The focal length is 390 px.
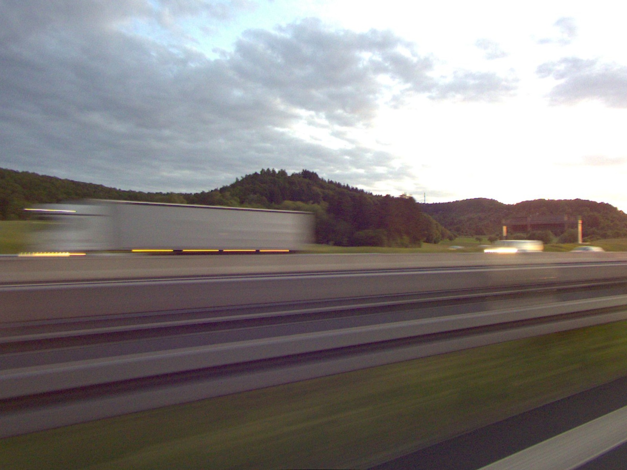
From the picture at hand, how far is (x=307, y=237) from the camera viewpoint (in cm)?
3004

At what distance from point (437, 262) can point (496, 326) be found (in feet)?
71.1

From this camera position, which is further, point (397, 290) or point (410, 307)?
point (410, 307)

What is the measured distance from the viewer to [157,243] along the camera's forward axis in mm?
24755

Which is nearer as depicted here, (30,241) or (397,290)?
(397,290)

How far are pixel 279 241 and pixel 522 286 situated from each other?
24.6 meters

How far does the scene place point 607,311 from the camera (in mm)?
5048

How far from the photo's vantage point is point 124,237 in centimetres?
2391

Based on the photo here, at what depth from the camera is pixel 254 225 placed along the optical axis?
91.8ft

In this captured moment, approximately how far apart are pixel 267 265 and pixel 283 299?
54.1 ft

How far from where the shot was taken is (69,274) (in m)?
15.3

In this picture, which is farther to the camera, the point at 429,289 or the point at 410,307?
the point at 410,307

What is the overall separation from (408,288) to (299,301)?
45.0 inches

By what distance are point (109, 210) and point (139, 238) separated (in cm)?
228

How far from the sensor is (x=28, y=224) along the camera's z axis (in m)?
75.3

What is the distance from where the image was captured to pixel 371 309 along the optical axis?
626cm

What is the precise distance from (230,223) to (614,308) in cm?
2405

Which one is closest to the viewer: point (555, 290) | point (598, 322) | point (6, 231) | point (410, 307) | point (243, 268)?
point (598, 322)

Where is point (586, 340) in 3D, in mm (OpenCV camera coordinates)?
(3857, 1435, 5346)

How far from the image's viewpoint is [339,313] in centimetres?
638

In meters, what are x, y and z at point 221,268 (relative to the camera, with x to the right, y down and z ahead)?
(-4.32, 1.51, 18.20)

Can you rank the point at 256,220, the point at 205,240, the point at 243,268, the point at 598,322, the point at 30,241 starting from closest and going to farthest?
the point at 598,322 < the point at 243,268 < the point at 205,240 < the point at 256,220 < the point at 30,241

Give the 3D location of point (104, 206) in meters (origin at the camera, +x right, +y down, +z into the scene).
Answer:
(-12.61, -1.66, 23.56)
